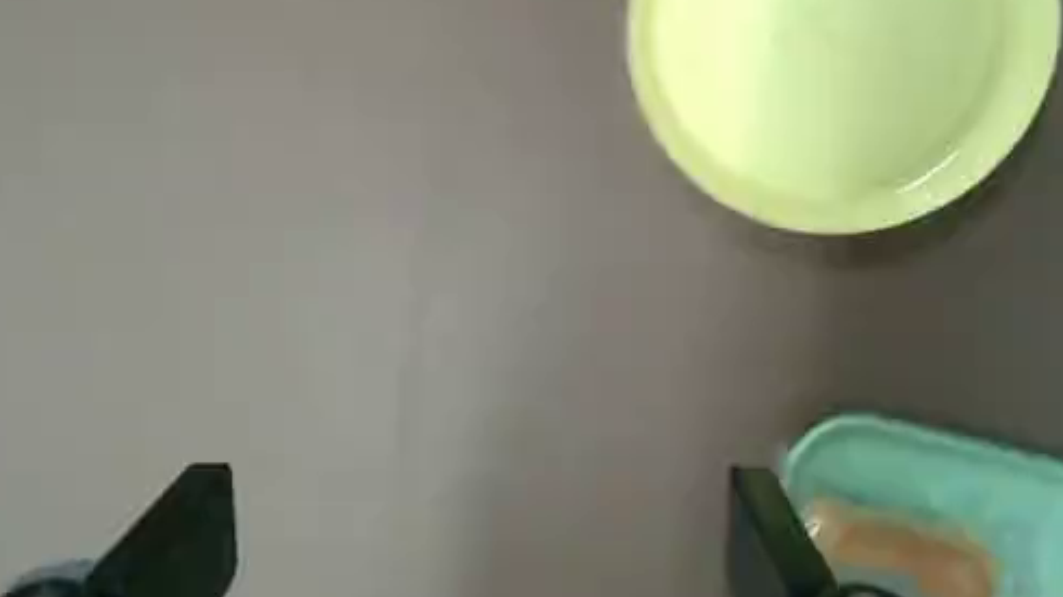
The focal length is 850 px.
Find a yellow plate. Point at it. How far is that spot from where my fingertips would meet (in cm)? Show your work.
Where the fingertips would meet: pixel (486, 478), depth ≈ 15.6 cm
Yellow plate: pixel (847, 3), depth ≈ 38.8 cm
Forward = object depth - fingertip depth = 38.8 - 15.6 = 23.2 cm
Right of the fingertips ≈ 15.5 cm
Down from the fingertips ≈ -14.4 cm
Total distance = √(forward² + right² + down²) = √(23.2² + 15.5² + (-14.4)²) = 31.4 cm
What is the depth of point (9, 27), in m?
0.470
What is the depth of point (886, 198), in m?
0.384
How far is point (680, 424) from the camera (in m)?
0.418
